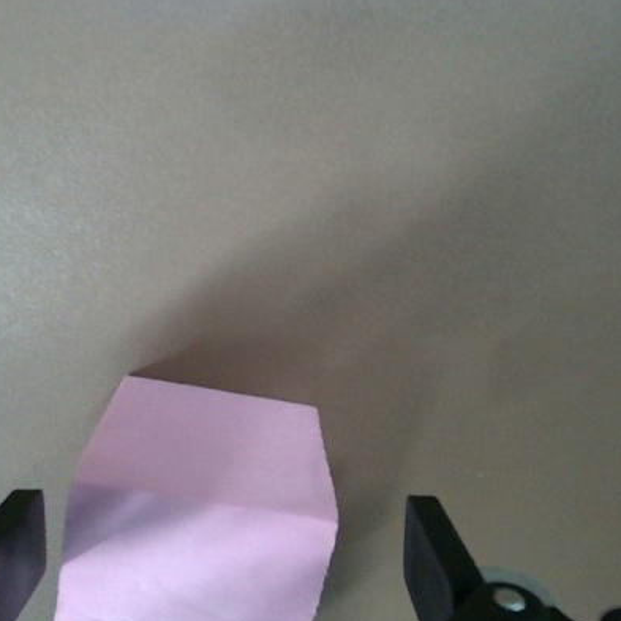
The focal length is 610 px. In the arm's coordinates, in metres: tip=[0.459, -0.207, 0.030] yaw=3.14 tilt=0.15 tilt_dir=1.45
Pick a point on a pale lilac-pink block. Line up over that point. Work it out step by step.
Pale lilac-pink block: at (206, 541)
Where the gripper would land: (225, 525)
Gap right in the picture ≈ -0.002 m
Gap up in the picture ≈ 0.012 m (measured parallel to the ground, though from here the point appears below the landing spot)
Picture right, in the arm's axes = (cos(yaw), sin(yaw)) = (cos(3.14), sin(3.14)) = (-1.000, 0.002)
Picture up, in the arm's axes = (-sin(yaw), cos(yaw)) = (-0.002, -1.000)
Move = gap right × picture right + gap up × picture up = -0.002 × (-1.000, 0.002) + 0.012 × (-0.002, -1.000) = (0.002, -0.012) m
New position = tip + move = (0.459, -0.207) + (0.002, -0.012) = (0.461, -0.219) m
Length of the move = √(0.002² + (-0.012)²) = 0.012 m
Lined up already (within 0.02 m)? 0.012 < 0.02, so yes
